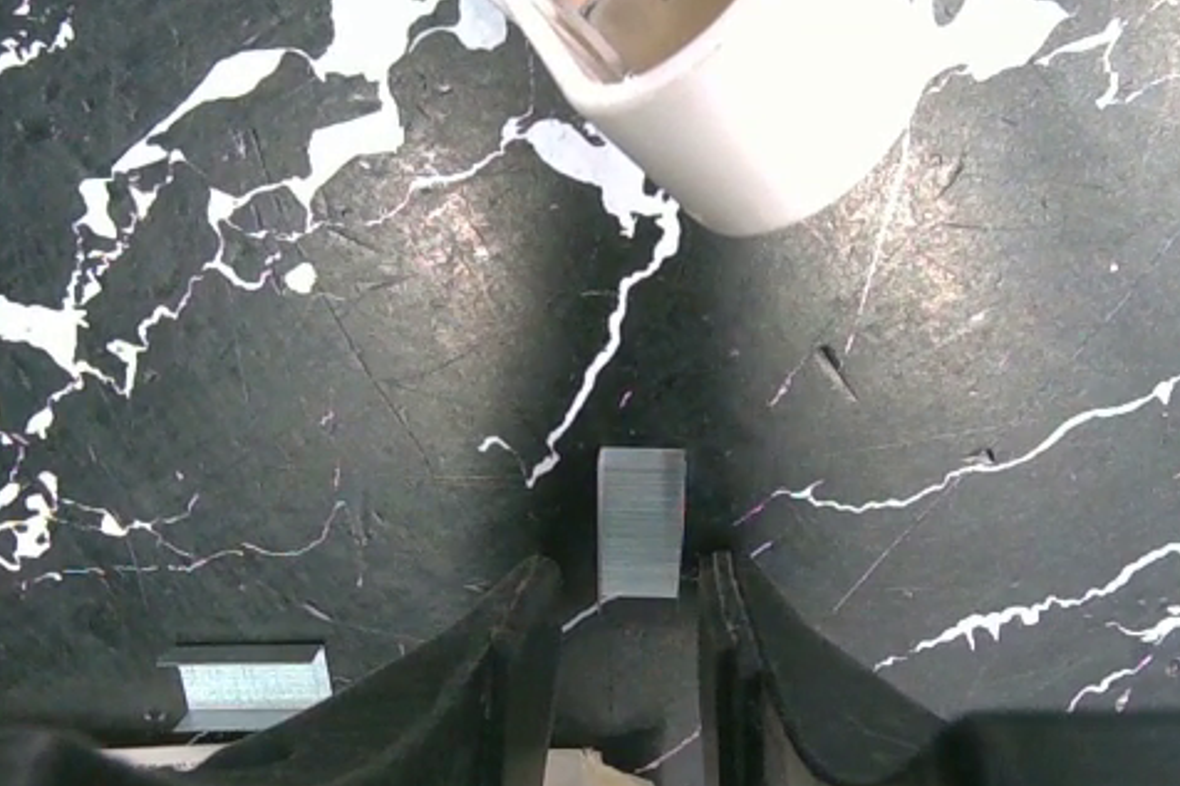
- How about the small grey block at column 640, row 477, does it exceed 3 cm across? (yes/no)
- No
